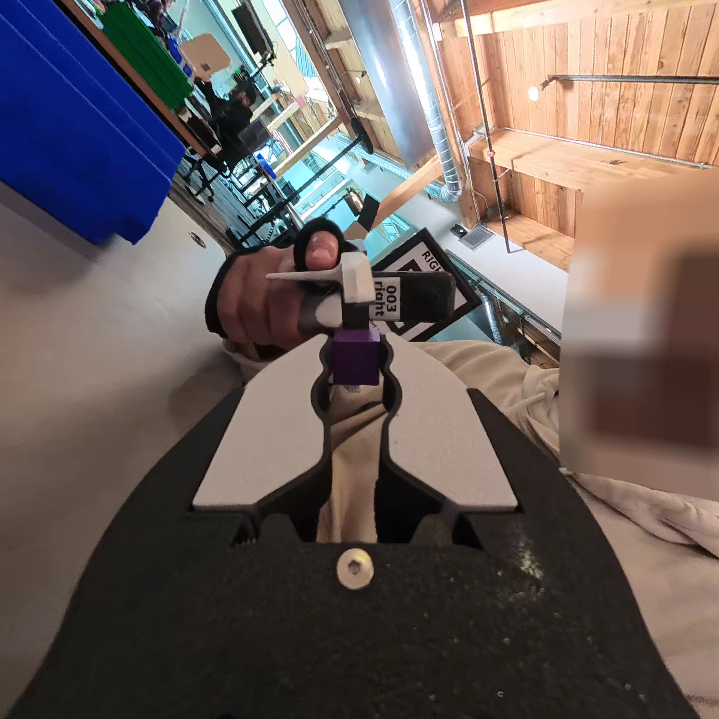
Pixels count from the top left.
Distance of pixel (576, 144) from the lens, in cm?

295.3

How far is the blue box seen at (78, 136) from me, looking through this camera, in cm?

23.8

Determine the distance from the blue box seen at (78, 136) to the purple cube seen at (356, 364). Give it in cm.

30.3

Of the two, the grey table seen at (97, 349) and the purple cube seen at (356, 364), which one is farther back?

grey table

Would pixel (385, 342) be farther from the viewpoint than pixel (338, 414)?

Nope.

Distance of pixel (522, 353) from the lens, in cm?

487.7

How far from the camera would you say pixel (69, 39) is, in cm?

33.0

